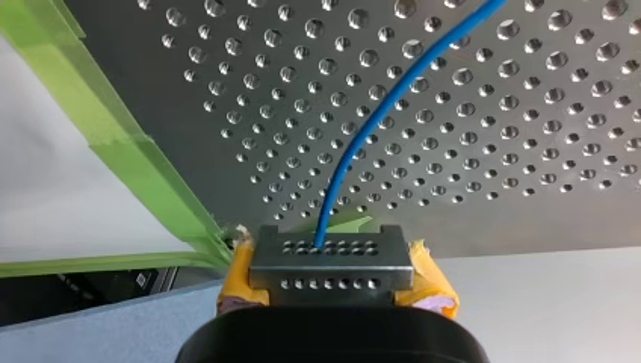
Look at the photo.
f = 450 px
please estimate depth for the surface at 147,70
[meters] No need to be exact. 0.23 meters
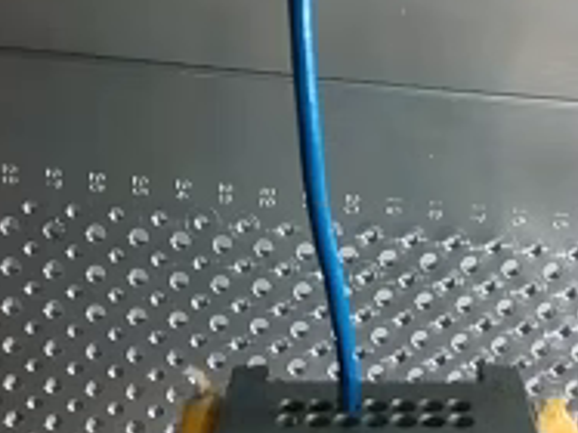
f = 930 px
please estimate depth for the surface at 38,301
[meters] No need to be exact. 0.46 meters
